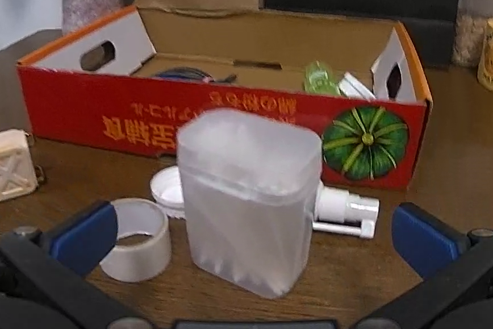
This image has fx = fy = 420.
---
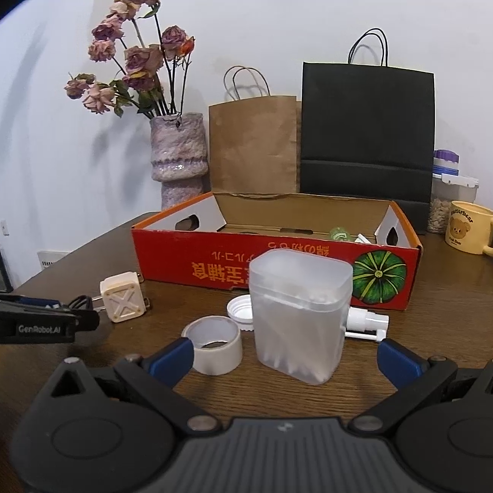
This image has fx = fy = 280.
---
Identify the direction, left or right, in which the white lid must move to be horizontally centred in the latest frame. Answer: Left
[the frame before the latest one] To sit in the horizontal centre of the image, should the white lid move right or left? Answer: Right
